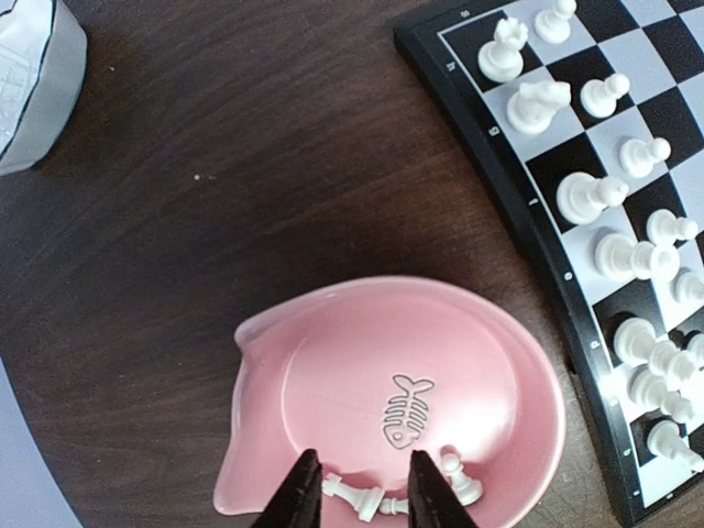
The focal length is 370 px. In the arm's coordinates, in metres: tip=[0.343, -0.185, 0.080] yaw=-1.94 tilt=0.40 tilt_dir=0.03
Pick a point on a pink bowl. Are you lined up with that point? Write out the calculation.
Pink bowl: pixel (328, 356)
Spot straight below the gripper: (389, 391)
Gap right in the image ≈ -0.026 m
Gap up in the image ≈ 0.014 m
Image right, in the arm's axes = (cos(yaw), sin(yaw)) = (cos(-1.94), sin(-1.94)) = (-0.361, -0.933)
Image up, in the arm's axes = (-sin(yaw), cos(yaw)) = (0.933, -0.361)
Move = gap right · image right + gap up · image up = -0.026 · (-0.361, -0.933) + 0.014 · (0.933, -0.361) = (0.022, 0.019) m
Goal = tip + move = (0.343, -0.185) + (0.022, 0.019) = (0.365, -0.166) m
Distance to move = √(0.022² + 0.019²) = 0.029 m
Lined up (within 0.02 m)? 0.029 ≥ 0.02, so no
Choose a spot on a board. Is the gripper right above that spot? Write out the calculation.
Board: pixel (649, 41)
Spot straight below the gripper: (389, 391)
Gap right in the image ≈ 0.125 m
Gap up in the image ≈ 0.160 m
Image right, in the arm's axes = (cos(yaw), sin(yaw)) = (cos(-1.94), sin(-1.94)) = (-0.361, -0.933)
Image up, in the arm's axes = (-sin(yaw), cos(yaw)) = (0.933, -0.361)
Move = gap right · image right + gap up · image up = 0.125 · (-0.361, -0.933) + 0.160 · (0.933, -0.361) = (0.104, -0.174) m
Goal = tip + move = (0.343, -0.185) + (0.104, -0.174) = (0.447, -0.359) m
Distance to move = √(0.104² + (-0.174)²) = 0.203 m
Lined up (within 0.02 m)? 0.203 ≥ 0.02, so no
